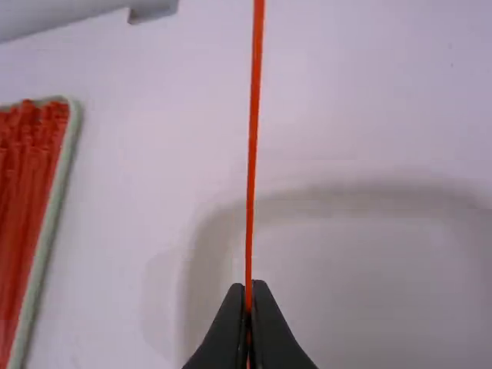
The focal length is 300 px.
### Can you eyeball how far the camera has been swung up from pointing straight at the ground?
26 deg.

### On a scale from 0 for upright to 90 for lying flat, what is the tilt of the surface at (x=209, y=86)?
90 deg.

